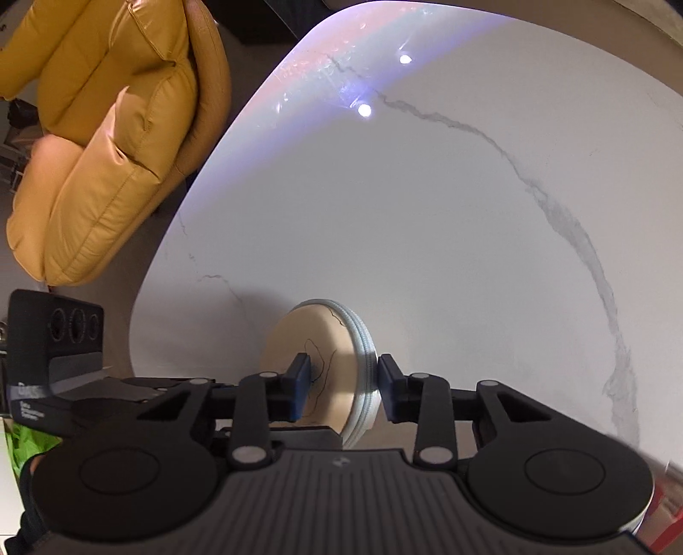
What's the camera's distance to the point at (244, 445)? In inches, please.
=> Approx. 2.4 in
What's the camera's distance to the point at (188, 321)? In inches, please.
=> Approx. 13.6 in
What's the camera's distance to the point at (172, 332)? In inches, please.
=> Approx. 14.0 in
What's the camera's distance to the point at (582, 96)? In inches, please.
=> Approx. 7.7 in
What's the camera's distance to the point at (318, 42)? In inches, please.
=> Approx. 14.0 in
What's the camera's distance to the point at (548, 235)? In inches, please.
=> Approx. 7.9 in
